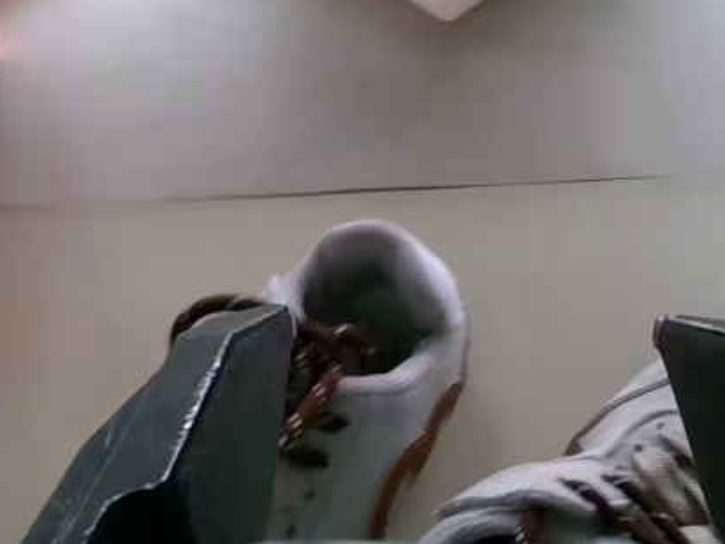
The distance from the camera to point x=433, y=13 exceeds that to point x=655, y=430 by 18.3 cm.
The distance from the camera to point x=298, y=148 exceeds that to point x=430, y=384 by 10.9 cm.
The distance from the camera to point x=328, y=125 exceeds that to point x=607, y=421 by 13.2 cm.
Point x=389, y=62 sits 32.5 cm from the camera.
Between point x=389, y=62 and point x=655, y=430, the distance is 22.3 cm.
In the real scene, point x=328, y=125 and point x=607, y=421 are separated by 18.3 cm, point to point.
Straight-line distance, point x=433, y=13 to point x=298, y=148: 10.4 cm.
